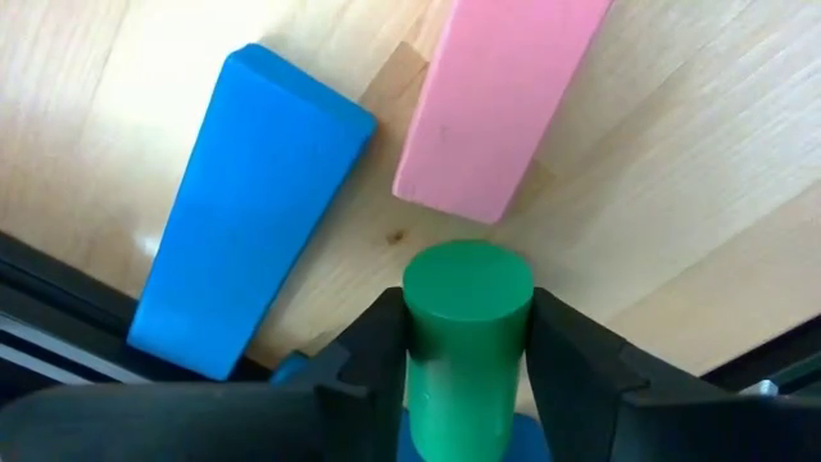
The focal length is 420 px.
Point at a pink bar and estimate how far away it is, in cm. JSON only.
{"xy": [500, 96], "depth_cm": 7.6}
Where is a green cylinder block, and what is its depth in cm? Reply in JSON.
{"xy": [468, 276], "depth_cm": 9.5}
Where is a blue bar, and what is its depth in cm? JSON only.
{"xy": [250, 212], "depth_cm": 9.0}
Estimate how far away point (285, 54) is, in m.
0.086
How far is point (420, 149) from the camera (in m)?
0.082
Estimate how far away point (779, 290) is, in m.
0.120
